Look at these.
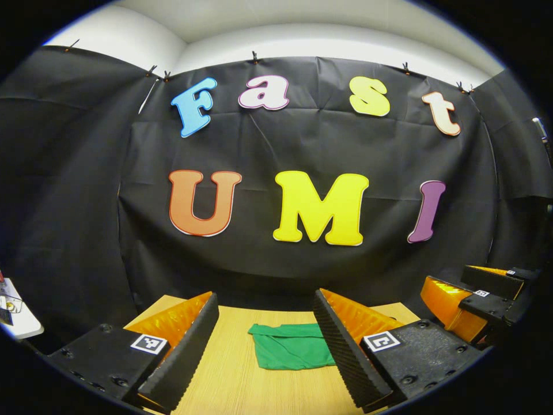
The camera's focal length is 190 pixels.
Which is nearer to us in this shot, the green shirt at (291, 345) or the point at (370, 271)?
green shirt at (291, 345)
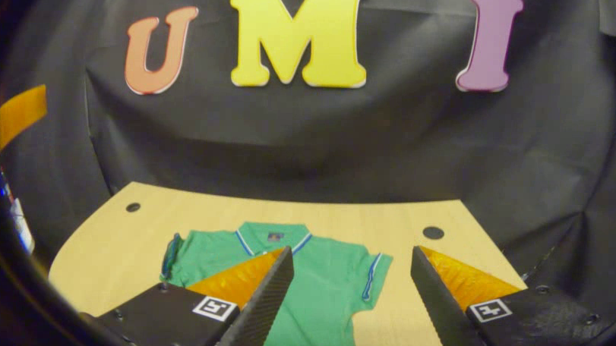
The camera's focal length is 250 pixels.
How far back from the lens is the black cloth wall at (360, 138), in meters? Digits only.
0.589
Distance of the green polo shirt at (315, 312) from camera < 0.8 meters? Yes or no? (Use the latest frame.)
Yes
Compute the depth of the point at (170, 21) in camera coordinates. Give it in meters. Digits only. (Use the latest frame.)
0.506
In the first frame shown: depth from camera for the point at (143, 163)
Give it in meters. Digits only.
0.638
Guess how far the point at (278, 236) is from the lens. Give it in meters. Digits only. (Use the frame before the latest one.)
0.671
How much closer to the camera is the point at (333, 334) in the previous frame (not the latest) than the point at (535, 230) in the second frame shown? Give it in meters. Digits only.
0.367
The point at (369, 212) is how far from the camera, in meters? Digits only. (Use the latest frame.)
0.616
